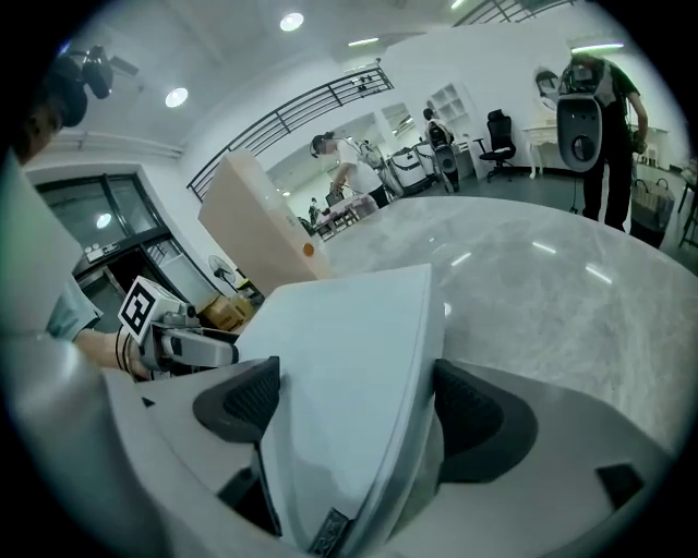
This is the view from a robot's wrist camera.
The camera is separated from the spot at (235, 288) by 3.325m.
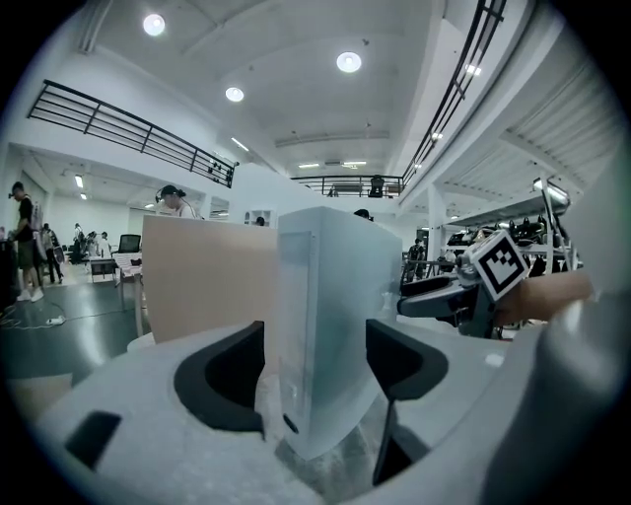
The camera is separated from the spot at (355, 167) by 7.504m.
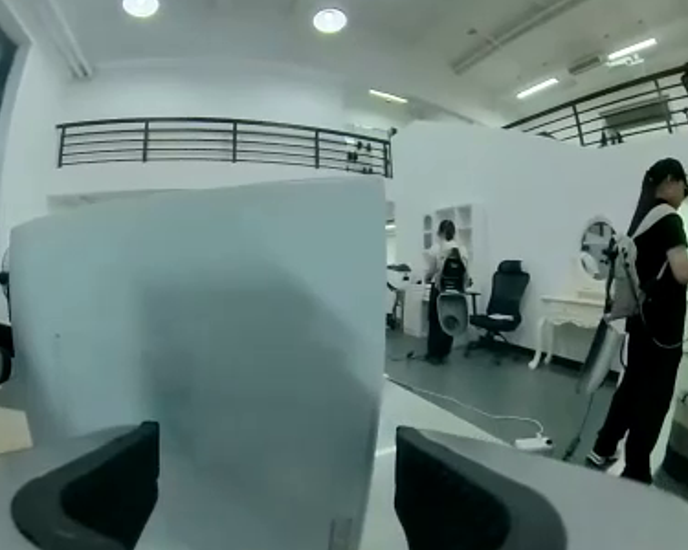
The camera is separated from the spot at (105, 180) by 3.228m.
